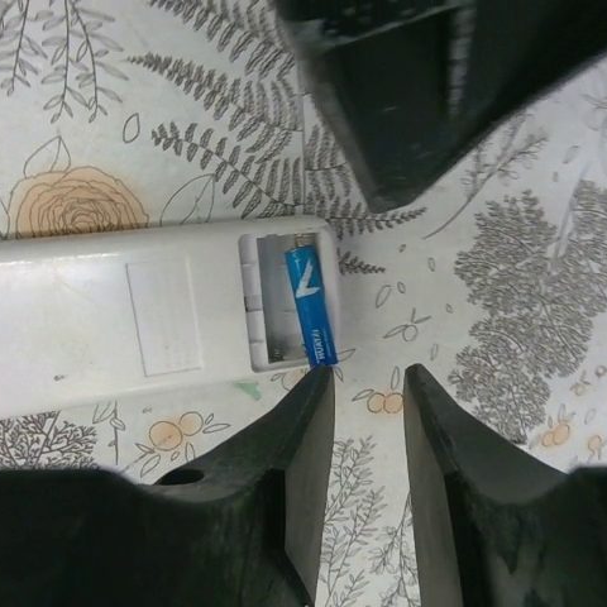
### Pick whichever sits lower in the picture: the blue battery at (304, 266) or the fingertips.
the fingertips

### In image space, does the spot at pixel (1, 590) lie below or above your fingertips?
below

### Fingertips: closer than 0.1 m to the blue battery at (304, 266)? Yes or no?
yes

